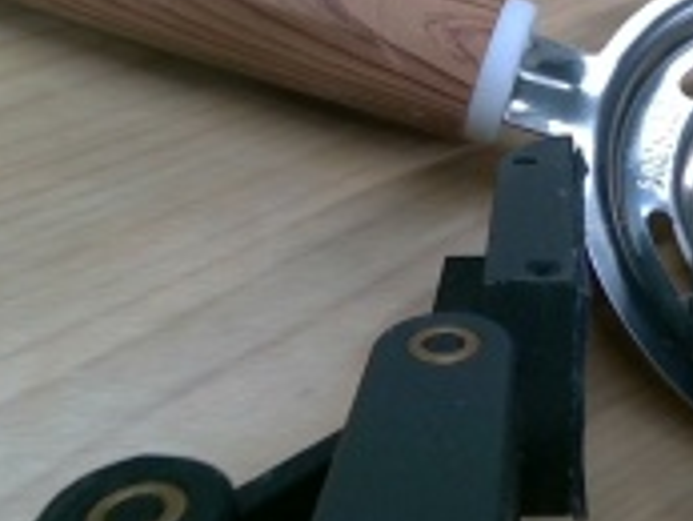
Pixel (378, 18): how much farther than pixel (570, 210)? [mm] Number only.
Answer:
23
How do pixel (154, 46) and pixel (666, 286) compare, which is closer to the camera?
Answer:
pixel (666, 286)
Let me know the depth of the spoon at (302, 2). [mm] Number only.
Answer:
104
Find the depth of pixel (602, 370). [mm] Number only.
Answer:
99
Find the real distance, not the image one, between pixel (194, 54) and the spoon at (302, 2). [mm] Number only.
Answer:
16
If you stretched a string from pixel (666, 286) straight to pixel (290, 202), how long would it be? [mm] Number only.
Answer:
48
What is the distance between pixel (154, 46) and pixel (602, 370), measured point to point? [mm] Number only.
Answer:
72
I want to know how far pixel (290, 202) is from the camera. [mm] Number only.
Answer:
113
